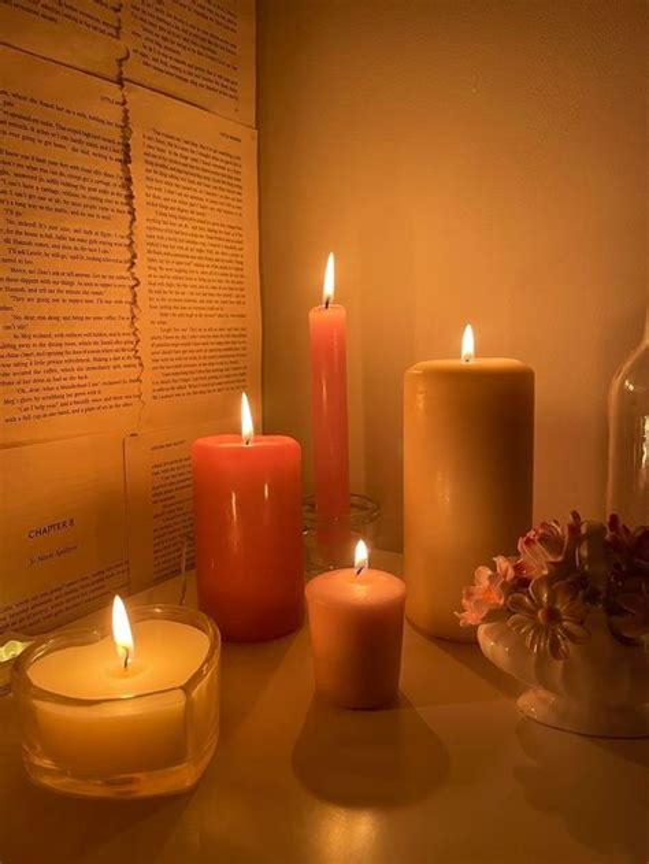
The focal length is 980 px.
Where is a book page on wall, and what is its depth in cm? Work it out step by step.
Location: (195, 260)
Opposite edges: (184, 104), (203, 419)
Apparent size = sqrt((203 - 184)**2 + (419 - 104)**2) = 316 px
True size ~ 19.6 cm
Depth = focal length * true size / apparent size = 980 * 19.6 / 316 = 60.8 cm
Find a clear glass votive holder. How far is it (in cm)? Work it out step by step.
Location: (119, 723)
Opposite edges: (23, 742), (218, 704)
Apparent size = sqrt((218 - 23)**2 + (742 - 704)**2) = 199 px
True size ~ 7.9 cm
Depth = focal length * true size / apparent size = 980 * 7.9 / 199 = 38.9 cm
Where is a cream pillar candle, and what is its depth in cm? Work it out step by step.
Location: (462, 478)
Opposite edges: (437, 634), (470, 330)
Apparent size = sqrt((470 - 437)**2 + (634 - 330)**2) = 306 px
True size ~ 15.4 cm
Depth = focal length * true size / apparent size = 980 * 15.4 / 306 = 49.3 cm
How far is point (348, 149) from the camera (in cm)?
62.1
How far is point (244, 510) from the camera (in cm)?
50.2
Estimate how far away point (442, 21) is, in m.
0.570
